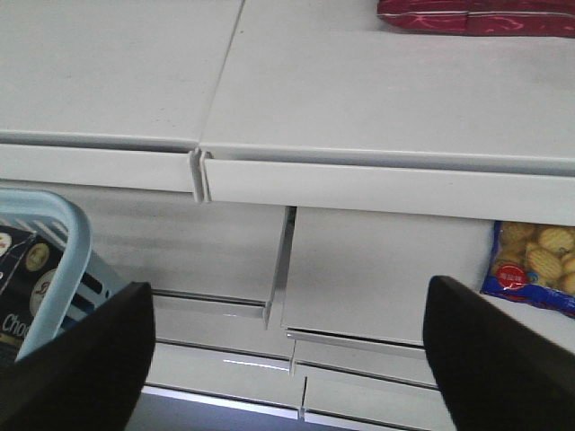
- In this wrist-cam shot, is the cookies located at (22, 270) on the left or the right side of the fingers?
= left
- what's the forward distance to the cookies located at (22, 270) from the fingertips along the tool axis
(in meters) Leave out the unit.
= 0.159
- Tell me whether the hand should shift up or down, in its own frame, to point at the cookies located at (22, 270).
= down
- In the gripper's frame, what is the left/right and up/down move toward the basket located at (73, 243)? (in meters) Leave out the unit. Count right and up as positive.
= -0.141, -0.060
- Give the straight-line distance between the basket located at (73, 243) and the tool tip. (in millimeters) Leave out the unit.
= 226
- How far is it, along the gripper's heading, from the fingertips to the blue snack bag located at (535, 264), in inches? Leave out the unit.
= 12.0
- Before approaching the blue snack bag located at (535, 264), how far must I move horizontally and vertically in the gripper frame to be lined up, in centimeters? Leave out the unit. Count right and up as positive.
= +25.9, -15.5
